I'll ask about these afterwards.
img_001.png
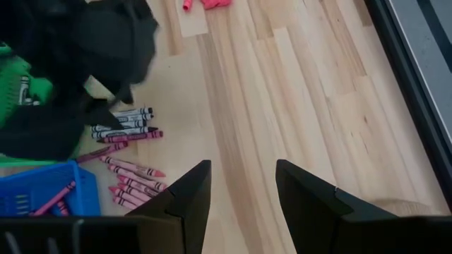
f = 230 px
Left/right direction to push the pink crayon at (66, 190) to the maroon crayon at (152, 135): right.
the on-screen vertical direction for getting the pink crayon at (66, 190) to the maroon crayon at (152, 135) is up
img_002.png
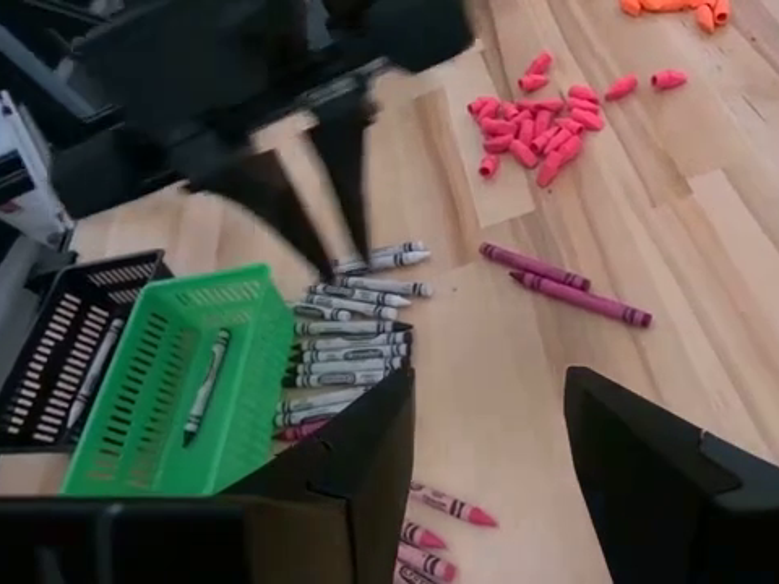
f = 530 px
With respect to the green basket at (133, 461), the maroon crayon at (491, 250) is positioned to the right in the frame.
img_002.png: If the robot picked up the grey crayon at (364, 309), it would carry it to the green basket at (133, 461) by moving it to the left in the frame.
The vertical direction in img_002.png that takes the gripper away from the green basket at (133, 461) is up.
